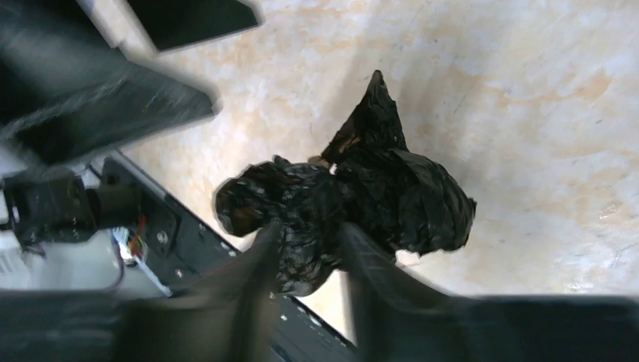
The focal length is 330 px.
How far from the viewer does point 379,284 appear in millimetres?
81

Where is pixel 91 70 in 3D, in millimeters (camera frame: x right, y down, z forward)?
(-83, -41, 117)

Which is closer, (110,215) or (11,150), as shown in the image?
(11,150)

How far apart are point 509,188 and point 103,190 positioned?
18.69 inches

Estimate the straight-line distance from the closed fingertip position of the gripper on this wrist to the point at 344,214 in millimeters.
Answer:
22

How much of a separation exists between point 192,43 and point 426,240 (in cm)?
18.6

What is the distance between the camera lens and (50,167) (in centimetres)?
13.7

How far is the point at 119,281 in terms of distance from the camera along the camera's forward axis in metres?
0.52

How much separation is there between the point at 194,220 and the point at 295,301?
17.5cm

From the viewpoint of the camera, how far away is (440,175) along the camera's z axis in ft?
0.63

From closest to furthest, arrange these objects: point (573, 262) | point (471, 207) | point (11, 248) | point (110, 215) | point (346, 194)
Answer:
point (346, 194)
point (471, 207)
point (573, 262)
point (11, 248)
point (110, 215)

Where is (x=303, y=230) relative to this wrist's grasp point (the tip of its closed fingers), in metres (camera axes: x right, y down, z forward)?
(-0.004, 0.002, 0.003)

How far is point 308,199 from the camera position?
0.509ft

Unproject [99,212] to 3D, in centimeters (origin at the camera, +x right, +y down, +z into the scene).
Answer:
(-28.6, 3.8, 41.9)

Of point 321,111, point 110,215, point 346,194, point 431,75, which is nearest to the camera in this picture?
point 346,194

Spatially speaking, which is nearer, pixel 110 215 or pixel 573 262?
pixel 573 262

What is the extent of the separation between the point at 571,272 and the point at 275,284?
0.21 metres

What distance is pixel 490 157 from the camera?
0.805ft

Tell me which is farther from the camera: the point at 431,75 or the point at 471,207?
the point at 431,75

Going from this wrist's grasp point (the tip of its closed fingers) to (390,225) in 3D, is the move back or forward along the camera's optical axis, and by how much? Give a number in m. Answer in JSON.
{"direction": "forward", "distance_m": 0.022}

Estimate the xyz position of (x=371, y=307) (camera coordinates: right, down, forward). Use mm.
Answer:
(13, 32, 83)

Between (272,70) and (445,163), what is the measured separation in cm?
20.4

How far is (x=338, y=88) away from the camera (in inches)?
12.13

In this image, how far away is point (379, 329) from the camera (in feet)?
0.24

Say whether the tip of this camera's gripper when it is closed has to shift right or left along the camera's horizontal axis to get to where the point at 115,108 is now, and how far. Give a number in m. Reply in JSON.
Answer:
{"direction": "left", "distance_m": 0.077}

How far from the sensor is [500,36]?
23.8 cm

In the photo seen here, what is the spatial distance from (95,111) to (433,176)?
16.6cm
